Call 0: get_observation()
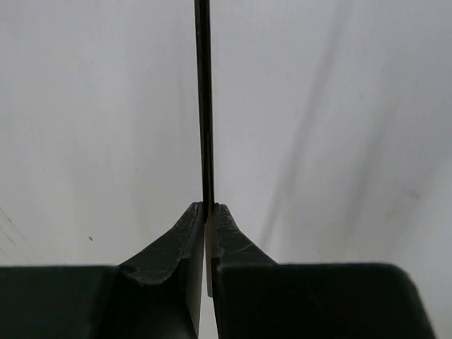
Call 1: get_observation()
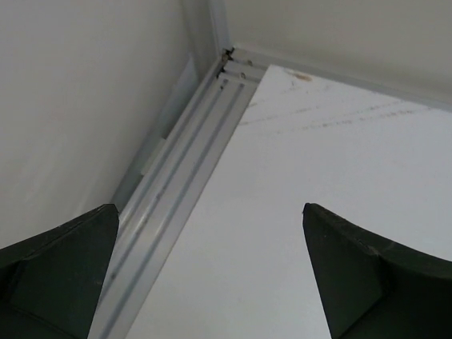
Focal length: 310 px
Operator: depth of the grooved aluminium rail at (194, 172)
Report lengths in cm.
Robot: 45.7 cm
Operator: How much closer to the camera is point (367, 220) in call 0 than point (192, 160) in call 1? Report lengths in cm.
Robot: 21.1 cm
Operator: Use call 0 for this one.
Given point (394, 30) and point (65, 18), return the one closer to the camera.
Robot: point (394, 30)
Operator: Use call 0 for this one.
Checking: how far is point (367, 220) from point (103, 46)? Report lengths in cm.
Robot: 25.9 cm
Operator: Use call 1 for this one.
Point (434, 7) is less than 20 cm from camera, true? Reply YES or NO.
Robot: NO
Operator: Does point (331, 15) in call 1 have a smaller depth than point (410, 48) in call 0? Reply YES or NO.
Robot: NO
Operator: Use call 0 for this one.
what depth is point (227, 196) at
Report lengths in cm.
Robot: 28.5 cm
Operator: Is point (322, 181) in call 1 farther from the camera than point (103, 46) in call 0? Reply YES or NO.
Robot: YES
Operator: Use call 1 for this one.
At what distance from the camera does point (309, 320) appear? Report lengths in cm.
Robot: 34.2 cm
